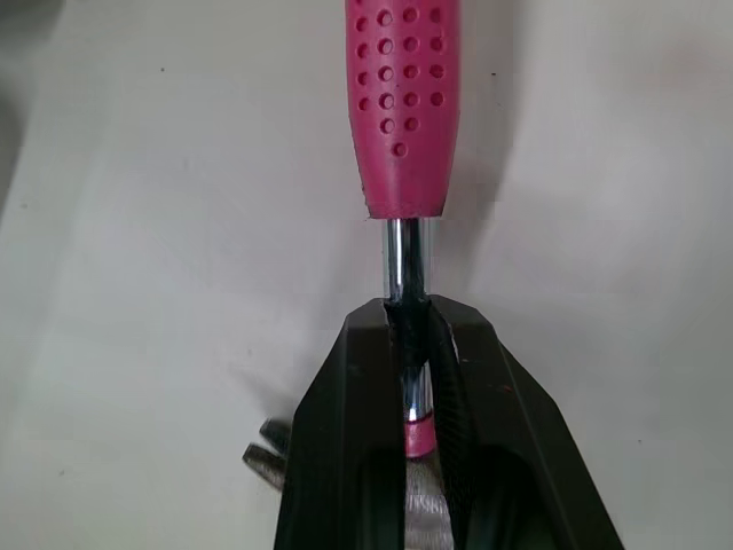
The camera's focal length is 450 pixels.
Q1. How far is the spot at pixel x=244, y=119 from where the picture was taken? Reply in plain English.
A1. Roughly 108 mm.

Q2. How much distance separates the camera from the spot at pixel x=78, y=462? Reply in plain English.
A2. Depth: 118 mm.

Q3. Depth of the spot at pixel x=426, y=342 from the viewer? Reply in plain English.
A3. 93 mm or so.

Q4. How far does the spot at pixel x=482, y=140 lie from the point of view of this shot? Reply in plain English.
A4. Looks like 104 mm.

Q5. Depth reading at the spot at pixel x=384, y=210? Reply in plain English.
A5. About 88 mm.

